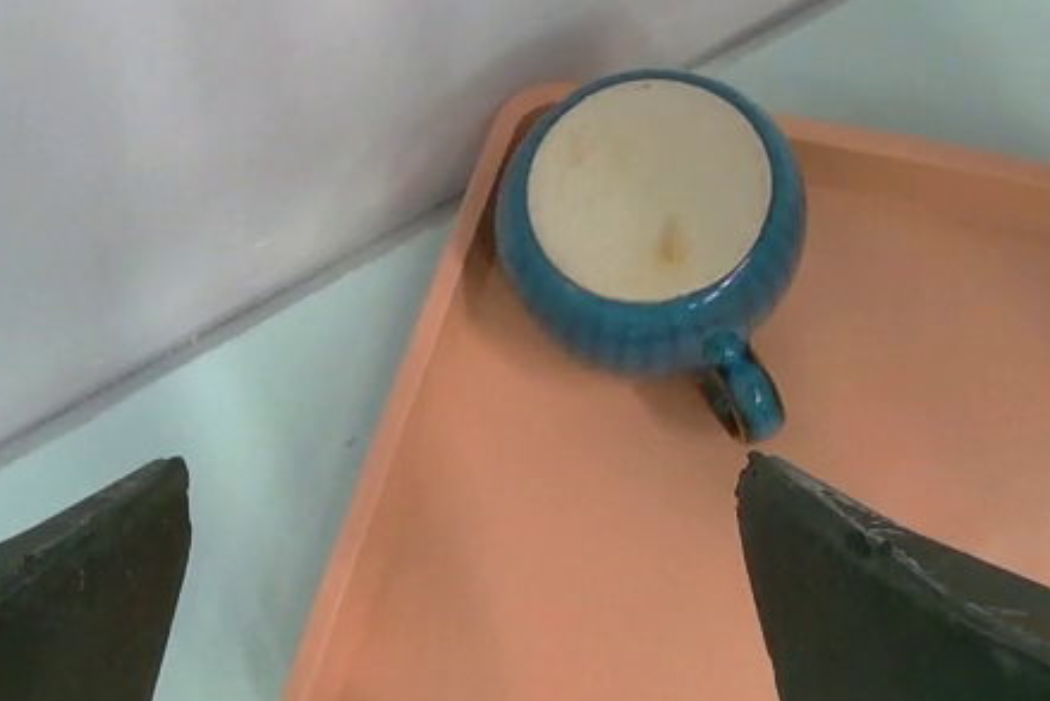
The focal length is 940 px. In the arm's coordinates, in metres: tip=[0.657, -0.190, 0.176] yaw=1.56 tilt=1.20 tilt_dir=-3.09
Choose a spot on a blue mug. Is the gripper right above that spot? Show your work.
Blue mug: at (651, 221)
Going straight down, the gripper lands at: (540, 560)
Offset right in the picture ≈ 0.036 m
Offset up in the picture ≈ 0.075 m
Picture right, in the arm's axes = (cos(yaw), sin(yaw)) = (cos(1.56), sin(1.56)) = (0.011, 1.000)
Picture up, in the arm's axes = (-sin(yaw), cos(yaw)) = (-1.000, 0.011)
Move = offset right × picture right + offset up × picture up = 0.036 × (0.011, 1.000) + 0.075 × (-1.000, 0.011) = (-0.075, 0.037) m
Target = tip + move = (0.657, -0.190) + (-0.075, 0.037) = (0.582, -0.153) m
Length of the move = √((-0.075)² + 0.037²) = 0.084 m
Lined up (within 0.02 m)? 0.084 ≥ 0.02, so no
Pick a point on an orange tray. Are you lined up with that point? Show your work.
Orange tray: at (611, 616)
Going straight down, the gripper lands at: (540, 560)
Offset right in the picture ≈ 0.020 m
Offset up in the picture ≈ -0.017 m
Picture right, in the arm's axes = (cos(yaw), sin(yaw)) = (cos(1.56), sin(1.56)) = (0.011, 1.000)
Picture up, in the arm's axes = (-sin(yaw), cos(yaw)) = (-1.000, 0.011)
Move = offset right × picture right + offset up × picture up = 0.020 × (0.011, 1.000) + (-0.017) × (-1.000, 0.011) = (0.017, 0.020) m
Target = tip + move = (0.657, -0.190) + (0.017, 0.020) = (0.674, -0.170) m
Length of the move = √(0.017² + 0.020²) = 0.026 m
Lined up (within 0.02 m)? 0.026 ≥ 0.02, so no
